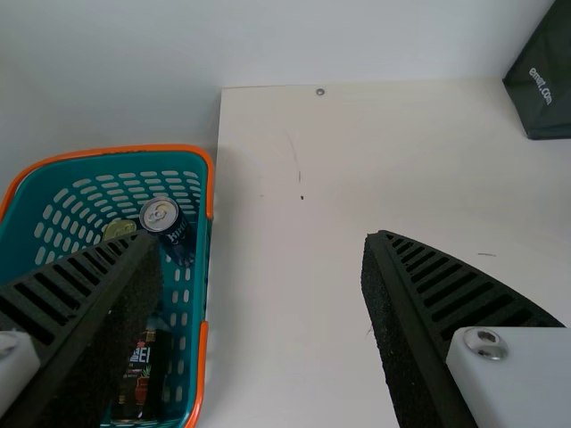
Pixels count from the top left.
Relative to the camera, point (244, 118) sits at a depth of 569 millimeters.
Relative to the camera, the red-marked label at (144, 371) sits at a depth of 468 millimeters.
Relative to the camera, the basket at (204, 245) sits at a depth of 408 millimeters.
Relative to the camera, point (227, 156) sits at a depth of 537 millimeters.
